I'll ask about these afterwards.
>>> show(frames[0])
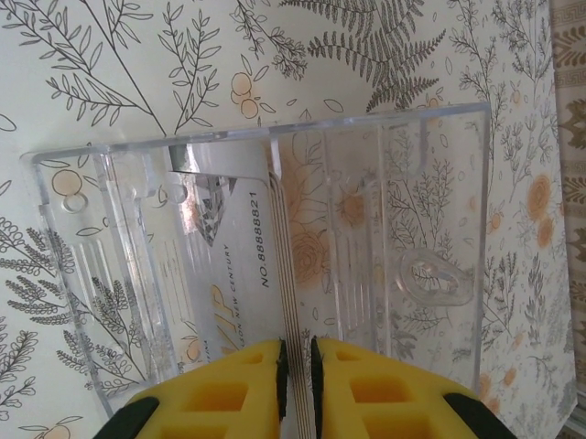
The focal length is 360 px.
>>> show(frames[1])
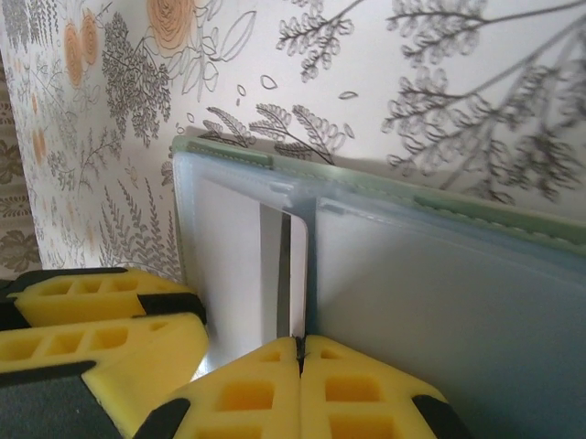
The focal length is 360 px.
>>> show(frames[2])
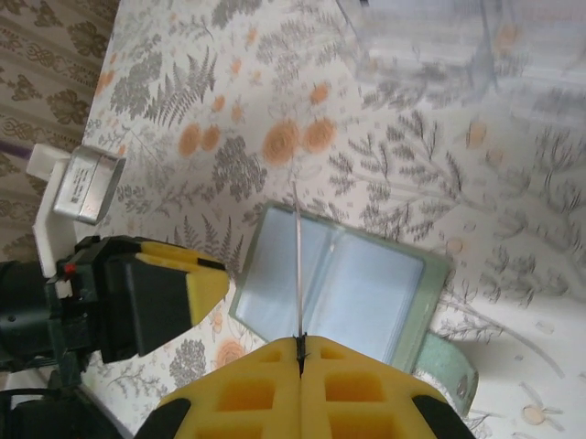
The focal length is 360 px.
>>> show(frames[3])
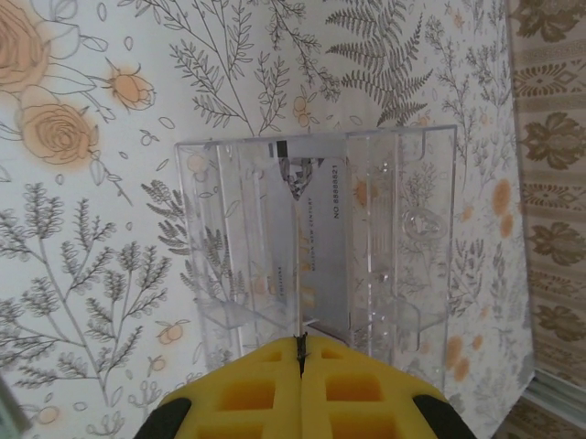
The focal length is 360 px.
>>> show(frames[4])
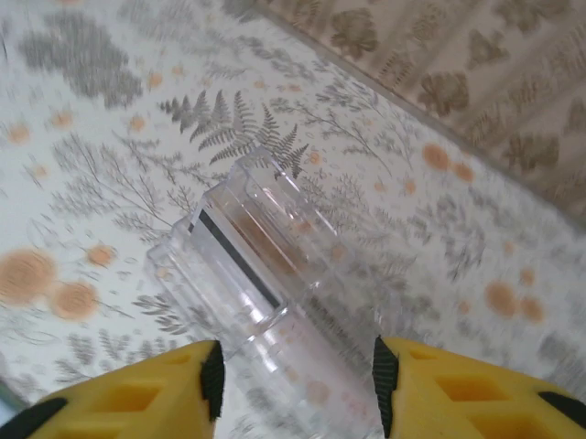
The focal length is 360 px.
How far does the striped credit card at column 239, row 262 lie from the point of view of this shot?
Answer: The camera is 24.8 cm from the striped credit card at column 239, row 262.
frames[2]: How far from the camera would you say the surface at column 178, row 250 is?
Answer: Close to 26.5 cm.
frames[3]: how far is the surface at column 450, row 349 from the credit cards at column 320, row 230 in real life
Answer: About 30.1 cm, straight-line.
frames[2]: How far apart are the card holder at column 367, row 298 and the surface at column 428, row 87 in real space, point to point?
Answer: Around 14.5 cm.
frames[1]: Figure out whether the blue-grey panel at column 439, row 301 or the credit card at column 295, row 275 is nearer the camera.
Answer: Closer: the blue-grey panel
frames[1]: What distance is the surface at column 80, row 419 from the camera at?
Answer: 9.6 cm or so.
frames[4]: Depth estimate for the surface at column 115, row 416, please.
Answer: 6.0 cm.
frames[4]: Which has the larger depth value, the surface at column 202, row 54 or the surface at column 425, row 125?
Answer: The surface at column 425, row 125 is further.
